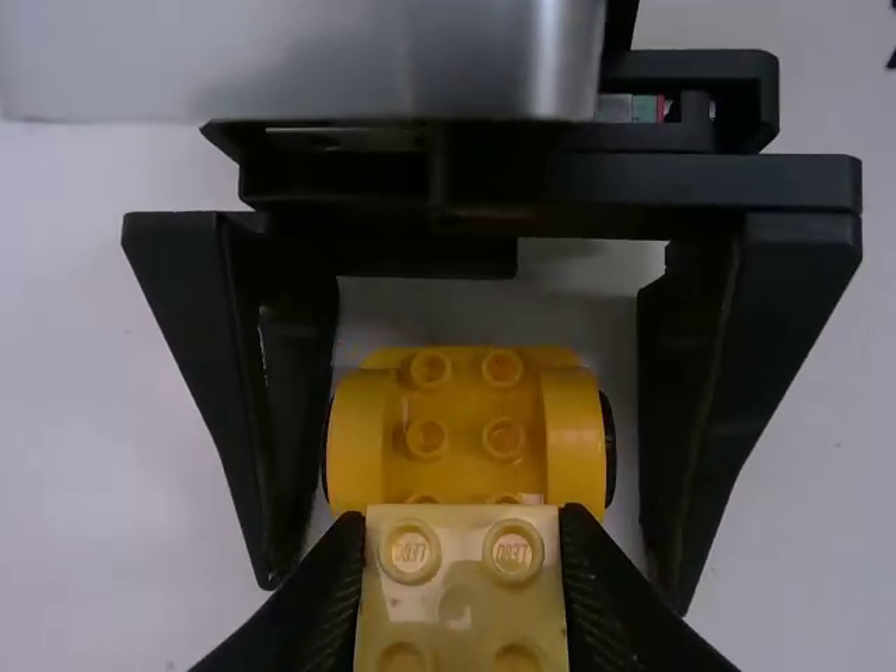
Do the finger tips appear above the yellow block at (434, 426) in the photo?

no

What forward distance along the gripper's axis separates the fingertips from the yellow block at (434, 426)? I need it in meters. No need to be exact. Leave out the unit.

0.03

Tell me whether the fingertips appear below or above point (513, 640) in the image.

above

